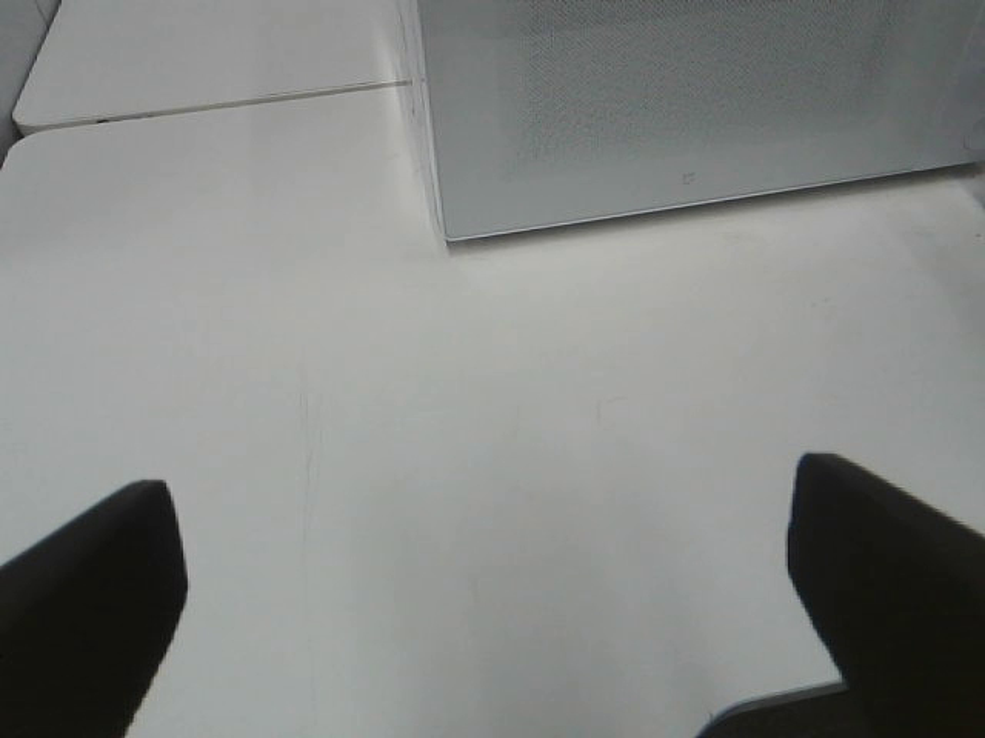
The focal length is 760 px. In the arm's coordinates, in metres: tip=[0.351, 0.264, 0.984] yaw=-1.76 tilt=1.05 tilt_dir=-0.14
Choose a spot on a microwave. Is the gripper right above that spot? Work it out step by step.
Microwave: at (559, 111)
Going straight down, the gripper lands: below the picture
Error right in the picture ~ 0.035 m
Error up in the picture ~ 0.344 m
Picture right, in the arm's axes = (cos(yaw), sin(yaw)) = (cos(-1.76), sin(-1.76)) = (-0.188, -0.982)
Picture up, in the arm's axes = (-sin(yaw), cos(yaw)) = (0.982, -0.188)
Move = error right * picture right + error up * picture up = 0.035 * (-0.188, -0.982) + 0.344 * (0.982, -0.188) = (0.331, -0.099) m
New position = tip + move = (0.351, 0.264) + (0.331, -0.099) = (0.682, 0.165) m
Length of the move = sqrt(0.331**2 + (-0.099)**2) = 0.345 m
Lined up (within 0.02 m)? 0.345 >= 0.02, so no
